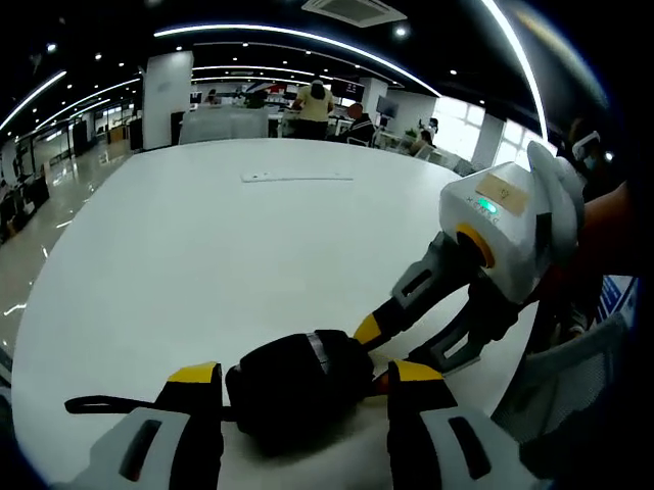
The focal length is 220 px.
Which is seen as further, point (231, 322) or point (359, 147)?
point (359, 147)

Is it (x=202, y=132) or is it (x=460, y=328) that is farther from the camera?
(x=202, y=132)

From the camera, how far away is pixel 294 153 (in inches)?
27.27

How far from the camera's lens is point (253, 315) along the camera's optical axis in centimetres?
19.9

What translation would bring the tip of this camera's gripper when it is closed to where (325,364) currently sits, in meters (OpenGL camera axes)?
(0.001, 0.009, 0.024)

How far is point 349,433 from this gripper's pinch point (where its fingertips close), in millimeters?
82

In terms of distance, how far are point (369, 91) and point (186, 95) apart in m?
5.037

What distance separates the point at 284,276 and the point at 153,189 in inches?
15.68

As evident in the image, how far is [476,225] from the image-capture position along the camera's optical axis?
0.079 meters

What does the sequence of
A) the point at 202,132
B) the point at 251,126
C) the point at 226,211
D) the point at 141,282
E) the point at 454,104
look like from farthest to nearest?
the point at 454,104, the point at 251,126, the point at 202,132, the point at 226,211, the point at 141,282

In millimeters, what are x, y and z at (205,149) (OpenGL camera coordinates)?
(-403, 397, -649)

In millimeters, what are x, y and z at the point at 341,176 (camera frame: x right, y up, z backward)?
(71, 225, -562)

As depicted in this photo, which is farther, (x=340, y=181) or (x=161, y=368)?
(x=340, y=181)

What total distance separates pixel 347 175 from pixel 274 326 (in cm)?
50.9

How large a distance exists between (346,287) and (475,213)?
18.3cm

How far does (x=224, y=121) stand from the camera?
0.907m

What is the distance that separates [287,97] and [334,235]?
6.621 m

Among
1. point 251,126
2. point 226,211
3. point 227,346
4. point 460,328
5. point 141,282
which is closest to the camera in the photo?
point 460,328

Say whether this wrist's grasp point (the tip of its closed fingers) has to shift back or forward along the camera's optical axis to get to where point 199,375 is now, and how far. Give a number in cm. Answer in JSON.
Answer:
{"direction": "back", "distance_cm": 3.7}

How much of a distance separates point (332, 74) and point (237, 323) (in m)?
7.503

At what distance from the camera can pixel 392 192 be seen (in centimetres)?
54.0

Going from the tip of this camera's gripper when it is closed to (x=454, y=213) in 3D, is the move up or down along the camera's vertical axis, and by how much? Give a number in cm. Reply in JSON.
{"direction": "up", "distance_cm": 8.2}

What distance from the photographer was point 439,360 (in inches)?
4.71

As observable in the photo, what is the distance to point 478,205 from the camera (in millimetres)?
77

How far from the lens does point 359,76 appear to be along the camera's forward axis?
15.886 feet

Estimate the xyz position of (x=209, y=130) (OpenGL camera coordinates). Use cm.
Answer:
(-55.2, 66.8, -89.1)

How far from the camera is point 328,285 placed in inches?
9.72
